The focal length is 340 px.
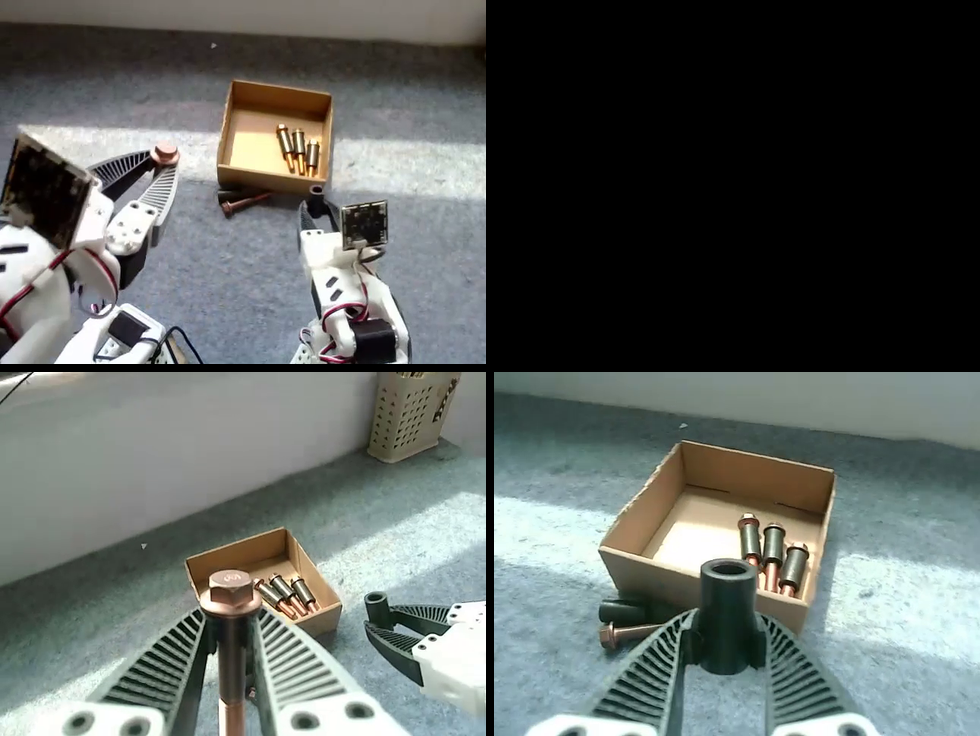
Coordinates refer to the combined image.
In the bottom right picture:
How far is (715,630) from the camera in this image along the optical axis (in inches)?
4.08

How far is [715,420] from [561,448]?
0.655 ft

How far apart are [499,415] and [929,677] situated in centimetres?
59.3

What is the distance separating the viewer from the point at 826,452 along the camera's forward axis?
0.429 meters

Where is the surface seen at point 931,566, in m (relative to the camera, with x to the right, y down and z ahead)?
(0.167, 0.011, 0.310)

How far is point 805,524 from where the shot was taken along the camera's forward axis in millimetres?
339

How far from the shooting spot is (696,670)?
24.2cm

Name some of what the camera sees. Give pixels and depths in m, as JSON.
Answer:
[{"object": "black sleeve", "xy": [728, 599], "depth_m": 0.098}]

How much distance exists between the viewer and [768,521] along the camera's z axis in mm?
341

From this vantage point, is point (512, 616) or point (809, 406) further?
point (809, 406)

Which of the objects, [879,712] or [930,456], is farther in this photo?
[930,456]

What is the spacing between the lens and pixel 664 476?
32.3cm

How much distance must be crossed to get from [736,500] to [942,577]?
0.206m

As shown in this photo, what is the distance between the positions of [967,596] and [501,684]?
36.1cm

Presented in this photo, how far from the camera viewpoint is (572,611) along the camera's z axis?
0.271 meters

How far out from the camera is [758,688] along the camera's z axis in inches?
9.25

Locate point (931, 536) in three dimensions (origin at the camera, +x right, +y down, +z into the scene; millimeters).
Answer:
(181, -18, 335)

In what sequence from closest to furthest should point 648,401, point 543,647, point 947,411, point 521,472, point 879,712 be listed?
1. point 879,712
2. point 543,647
3. point 521,472
4. point 947,411
5. point 648,401
